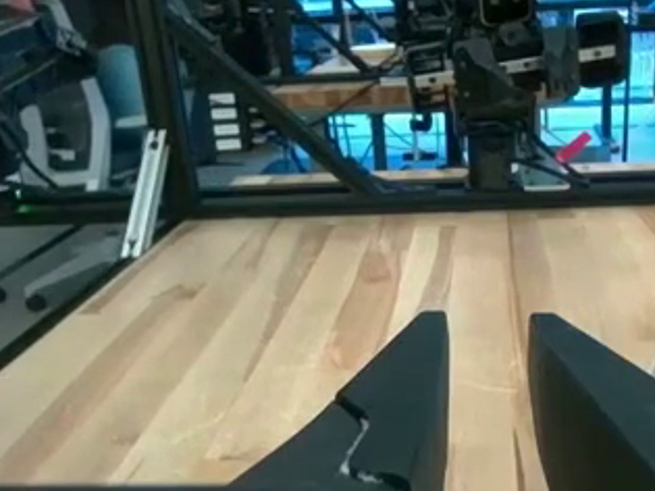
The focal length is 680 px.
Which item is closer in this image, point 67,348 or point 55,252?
point 67,348

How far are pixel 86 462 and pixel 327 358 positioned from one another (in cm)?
16.0

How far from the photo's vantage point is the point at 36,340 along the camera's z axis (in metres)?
0.569

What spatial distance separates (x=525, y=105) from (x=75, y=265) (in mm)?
2377

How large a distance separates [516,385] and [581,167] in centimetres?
46.6

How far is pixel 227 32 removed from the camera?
6.518 ft

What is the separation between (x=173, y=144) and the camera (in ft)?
2.540

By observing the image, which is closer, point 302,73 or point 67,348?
point 67,348

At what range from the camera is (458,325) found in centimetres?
50.1

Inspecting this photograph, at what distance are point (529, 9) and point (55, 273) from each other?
2381 millimetres

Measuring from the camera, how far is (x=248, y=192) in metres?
0.836

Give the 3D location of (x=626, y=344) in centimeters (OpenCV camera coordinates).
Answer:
(20.7, 6.9, 44.6)

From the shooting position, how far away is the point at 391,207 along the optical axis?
77.4 cm

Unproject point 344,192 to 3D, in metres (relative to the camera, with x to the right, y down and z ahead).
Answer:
(0.022, -0.063, 0.806)

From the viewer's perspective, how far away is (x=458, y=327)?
502 millimetres

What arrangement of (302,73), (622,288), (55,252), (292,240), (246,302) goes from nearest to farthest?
(622,288) → (246,302) → (292,240) → (302,73) → (55,252)

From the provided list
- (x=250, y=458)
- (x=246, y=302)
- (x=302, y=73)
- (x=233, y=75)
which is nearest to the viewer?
(x=250, y=458)

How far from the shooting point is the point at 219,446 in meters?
0.406

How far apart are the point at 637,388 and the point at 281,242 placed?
652 millimetres

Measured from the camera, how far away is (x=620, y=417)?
6.9cm

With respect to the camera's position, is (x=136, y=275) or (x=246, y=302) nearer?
(x=246, y=302)

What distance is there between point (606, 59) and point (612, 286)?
7.44 inches

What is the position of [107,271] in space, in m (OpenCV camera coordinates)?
(-0.210, 0.025, 0.702)
